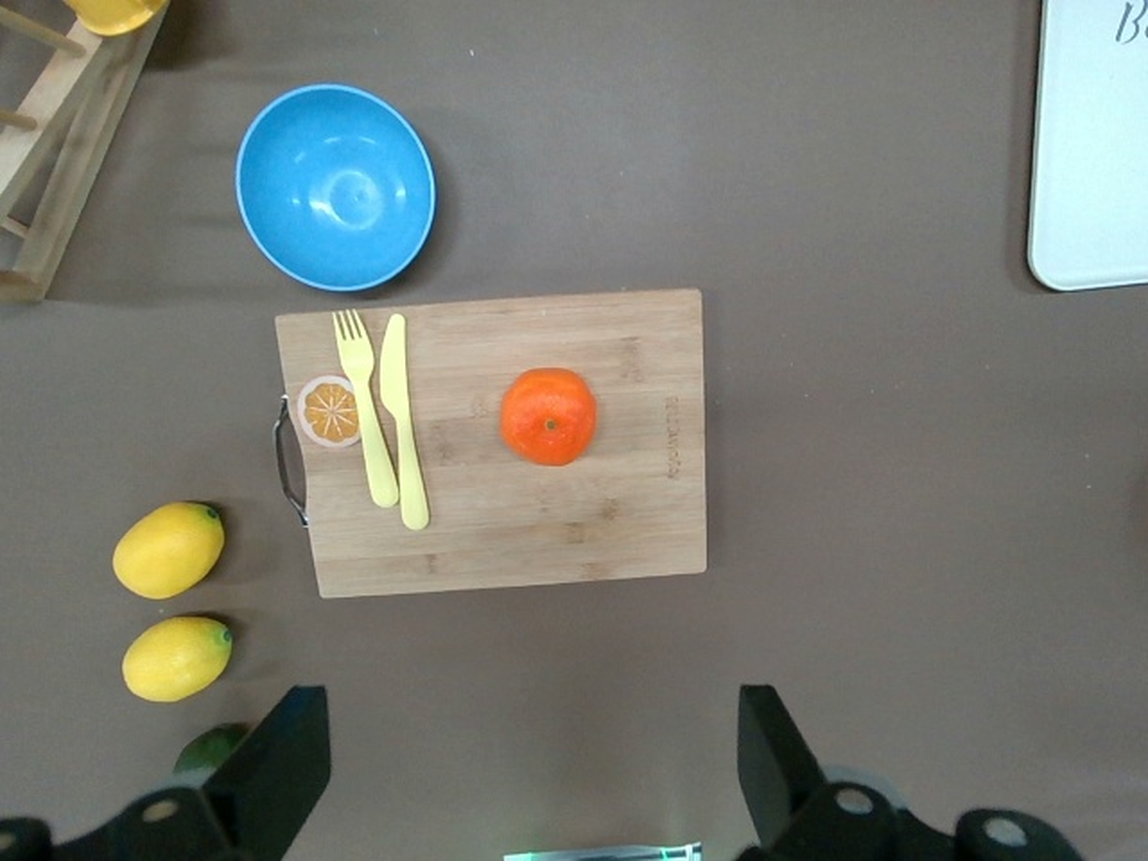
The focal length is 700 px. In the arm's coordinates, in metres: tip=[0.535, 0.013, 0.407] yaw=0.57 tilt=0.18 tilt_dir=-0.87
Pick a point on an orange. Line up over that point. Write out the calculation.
Orange: pixel (547, 404)
Going straight down, the gripper lands at: (552, 398)
Error right in the image ≈ -0.003 m
Error up in the image ≈ -0.004 m
Image right, in the arm's axes = (cos(yaw), sin(yaw)) = (cos(0.57), sin(0.57)) = (0.842, 0.540)
Image up, in the arm's axes = (-sin(yaw), cos(yaw)) = (-0.540, 0.842)
Move = error right · image right + error up · image up = -0.003 · (0.842, 0.540) + (-0.004) · (-0.540, 0.842) = (0.000, -0.005) m
New position = tip + move = (0.535, 0.013) + (0.000, -0.005) = (0.535, 0.008) m
Length of the move = √(0.000² + (-0.005)²) = 0.005 m
Lined up before the move (within 0.02 m)? 0.005 < 0.02, so yes
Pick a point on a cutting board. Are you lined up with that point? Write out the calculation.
Cutting board: pixel (616, 515)
Going straight down, the gripper lands at: (552, 398)
Error right in the image ≈ 0.049 m
Error up in the image ≈ -0.112 m
Image right, in the arm's axes = (cos(yaw), sin(yaw)) = (cos(0.57), sin(0.57)) = (0.842, 0.540)
Image up, in the arm's axes = (-sin(yaw), cos(yaw)) = (-0.540, 0.842)
Move = error right · image right + error up · image up = 0.049 · (0.842, 0.540) + (-0.112) · (-0.540, 0.842) = (0.102, -0.068) m
New position = tip + move = (0.535, 0.013) + (0.102, -0.068) = (0.637, -0.055) m
Length of the move = √(0.102² + (-0.068)²) = 0.123 m
Lined up (within 0.02 m)? 0.123 ≥ 0.02, so no
